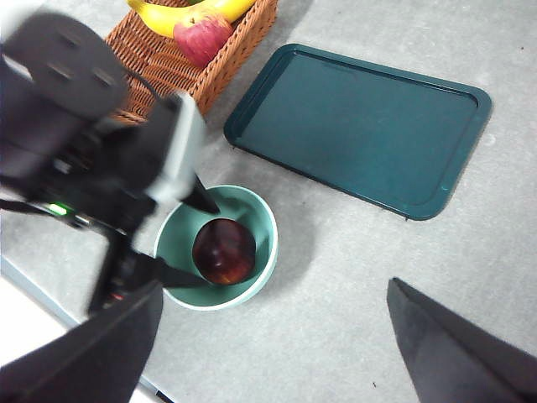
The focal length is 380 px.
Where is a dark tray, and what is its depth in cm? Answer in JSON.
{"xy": [387, 134], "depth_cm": 40.6}
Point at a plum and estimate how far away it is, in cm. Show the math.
Position in the image: (224, 243)
Opposite edges: (224, 218), (224, 284)
Apparent size = 284 - 218 = 66 px
Physical size ~ 6.1 cm
Distance = focal length * physical size / apparent size = 380 * 6.1 / 66 = 35.1 cm
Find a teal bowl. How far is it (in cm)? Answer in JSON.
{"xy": [239, 205], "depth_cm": 38.4}
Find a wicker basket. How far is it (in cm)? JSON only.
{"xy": [146, 52], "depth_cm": 55.8}
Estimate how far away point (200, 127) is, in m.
0.260
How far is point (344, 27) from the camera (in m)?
0.495
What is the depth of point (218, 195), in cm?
37.8
